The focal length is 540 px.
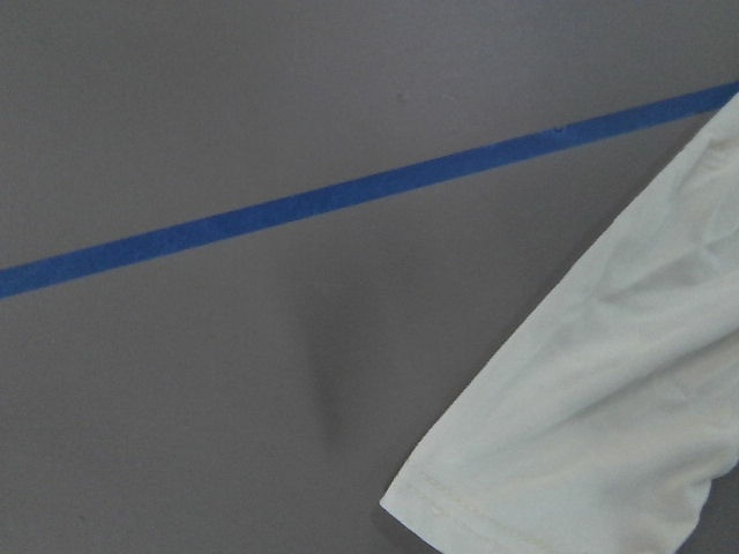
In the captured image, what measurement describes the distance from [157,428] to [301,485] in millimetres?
54

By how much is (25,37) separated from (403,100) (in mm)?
144

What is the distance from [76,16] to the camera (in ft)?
0.665

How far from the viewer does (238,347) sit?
7.68 inches

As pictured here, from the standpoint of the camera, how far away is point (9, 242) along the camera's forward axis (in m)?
0.189

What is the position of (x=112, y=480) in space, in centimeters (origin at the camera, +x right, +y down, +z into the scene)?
(-8.8, 6.9, 18.4)

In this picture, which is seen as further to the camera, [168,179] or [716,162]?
[716,162]

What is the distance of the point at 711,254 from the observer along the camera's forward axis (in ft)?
0.718

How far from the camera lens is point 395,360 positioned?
0.202m

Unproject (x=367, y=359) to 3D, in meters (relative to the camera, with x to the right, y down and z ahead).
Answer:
(-0.001, 0.030, 0.201)

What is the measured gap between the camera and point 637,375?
210 millimetres

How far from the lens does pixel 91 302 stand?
0.190m

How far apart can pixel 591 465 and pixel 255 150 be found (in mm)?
175

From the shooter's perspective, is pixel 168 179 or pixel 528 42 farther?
pixel 528 42

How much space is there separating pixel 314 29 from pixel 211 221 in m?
0.088

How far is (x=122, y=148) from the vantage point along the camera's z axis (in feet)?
0.652

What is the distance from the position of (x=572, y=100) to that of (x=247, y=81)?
133mm

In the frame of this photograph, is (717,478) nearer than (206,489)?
No

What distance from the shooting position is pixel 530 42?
226 millimetres

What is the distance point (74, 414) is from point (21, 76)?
125 millimetres

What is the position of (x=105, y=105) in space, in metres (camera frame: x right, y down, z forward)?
(-0.099, -0.065, 0.200)
